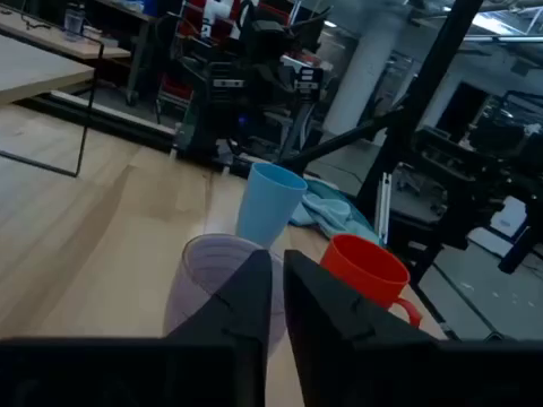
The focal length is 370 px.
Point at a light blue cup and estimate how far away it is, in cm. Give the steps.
Location: (276, 188)
Edge pixels: (243, 195), (290, 214)
Size in pixels = √((290 − 243)² + (214 − 195)²) = 51 px
Real size ≈ 6.7 cm
Distance from the camera = focal length × real size ÷ size in pixels = 370 × 6.7 ÷ 51 = 48.6 cm
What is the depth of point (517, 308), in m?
2.91
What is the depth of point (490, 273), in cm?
342.9
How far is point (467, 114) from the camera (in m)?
4.24
